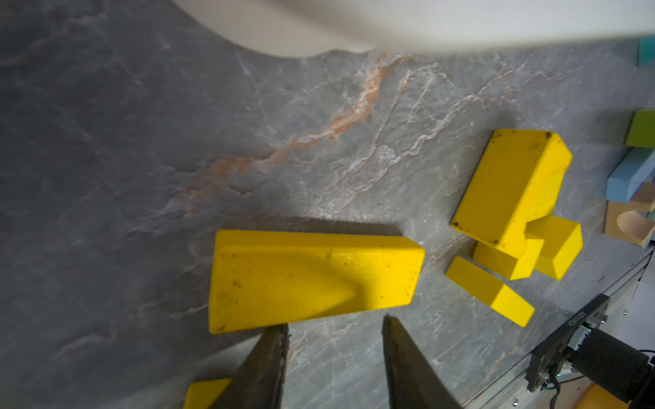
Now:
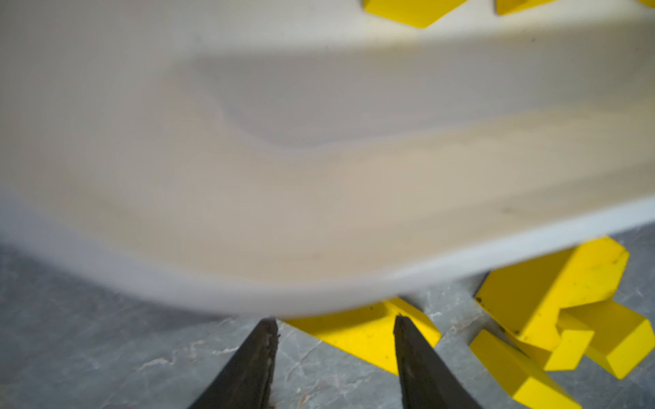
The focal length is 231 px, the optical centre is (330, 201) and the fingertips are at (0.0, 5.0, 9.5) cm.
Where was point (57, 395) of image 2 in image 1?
out of view
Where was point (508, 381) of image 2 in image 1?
[485, 294]
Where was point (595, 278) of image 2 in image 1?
[543, 194]
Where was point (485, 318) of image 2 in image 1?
[459, 244]
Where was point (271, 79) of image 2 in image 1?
out of view
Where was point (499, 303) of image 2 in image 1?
[477, 220]
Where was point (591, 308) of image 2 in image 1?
[539, 222]
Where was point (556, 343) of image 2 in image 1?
[522, 251]
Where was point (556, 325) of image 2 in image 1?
[524, 232]
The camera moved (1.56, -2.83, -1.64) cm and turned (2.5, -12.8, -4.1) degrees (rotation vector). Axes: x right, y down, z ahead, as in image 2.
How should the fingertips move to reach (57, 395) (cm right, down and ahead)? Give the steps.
In image 1: out of view, so can't triangulate
Depth ≈ 9.9 cm
Right of the camera ≈ -11.8 cm
Down from the camera ≈ 7.9 cm
Offset = (right, down, depth) - fingertips = (-11.8, 7.9, 9.9) - (0.0, 5.0, 9.5) = (-11.8, 2.9, 0.4) cm
Between the fingers? no
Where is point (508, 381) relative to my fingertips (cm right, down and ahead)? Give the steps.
In image 1: (485, 294)
Lens distortion: small
Without the rotation = (485, 294) rotated by (-2.5, 12.8, 4.1) degrees = (570, 343)
Parallax in x = 570 - 508 = 62 px
Pixels from centre = 570 - 330 = 240 px
Depth = (focal length × move right - pixels from centre × move ahead) / parallax = (231 × 1.56 - 240 × (-1.64)) / 62 = (360.36 - (-393.6)) / 62 = 753.96 / 62 = 12.2 cm
Right of the camera ≈ 9.5 cm
Down from the camera ≈ 9.0 cm
Offset = (right, down, depth) - fingertips = (9.5, 9.0, 12.2) - (0.0, 5.0, 9.5) = (9.5, 4.0, 2.7) cm
Between the fingers? no
